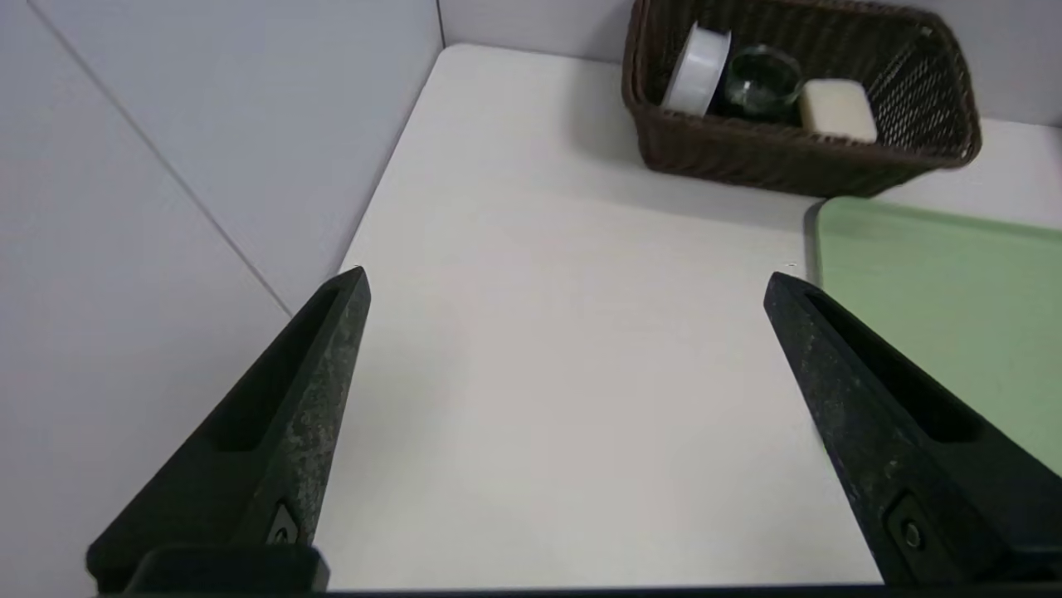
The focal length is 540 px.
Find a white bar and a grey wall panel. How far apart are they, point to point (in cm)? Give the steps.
White bar: at (839, 109), depth ≈ 52.9 cm
Grey wall panel: at (166, 166), depth ≈ 28.2 cm
Offset across the image ≈ 51.7 cm
Depth offset = 52.9 - 28.2 = 24.7 cm
Distance = sqrt(offset across the image^2 + depth offset^2) = sqrt(51.7^2 + 24.7^2) = 57.3 cm
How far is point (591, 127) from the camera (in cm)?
57.4
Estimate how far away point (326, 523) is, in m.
0.38
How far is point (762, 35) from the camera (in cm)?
54.3
